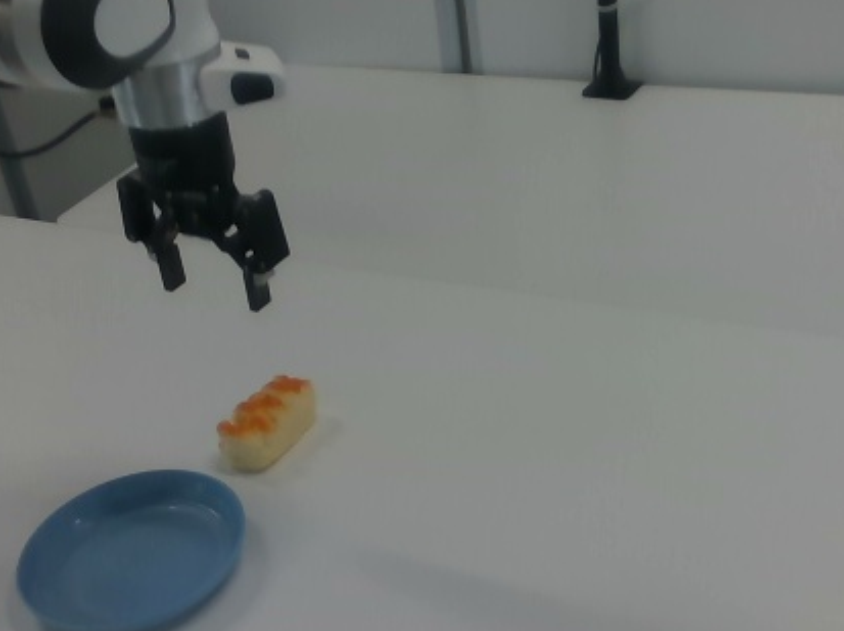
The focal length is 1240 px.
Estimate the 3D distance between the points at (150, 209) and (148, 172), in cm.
9.1
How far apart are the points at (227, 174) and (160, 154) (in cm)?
5.7
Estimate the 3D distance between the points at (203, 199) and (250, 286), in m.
0.08
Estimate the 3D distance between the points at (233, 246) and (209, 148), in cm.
8.2
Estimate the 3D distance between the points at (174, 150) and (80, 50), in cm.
14.6
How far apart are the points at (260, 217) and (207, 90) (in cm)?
10.5
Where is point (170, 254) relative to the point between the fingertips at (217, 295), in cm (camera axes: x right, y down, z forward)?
-4.0, -3.5, 0.4
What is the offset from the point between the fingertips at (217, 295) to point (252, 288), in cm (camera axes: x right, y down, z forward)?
3.5, -0.3, -4.2
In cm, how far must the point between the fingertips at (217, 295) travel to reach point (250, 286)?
5.5
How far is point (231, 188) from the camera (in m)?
0.97
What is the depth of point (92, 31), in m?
0.80
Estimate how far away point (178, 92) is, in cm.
90.4
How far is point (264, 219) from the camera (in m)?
0.97
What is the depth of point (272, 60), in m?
0.94
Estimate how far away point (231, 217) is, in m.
0.99
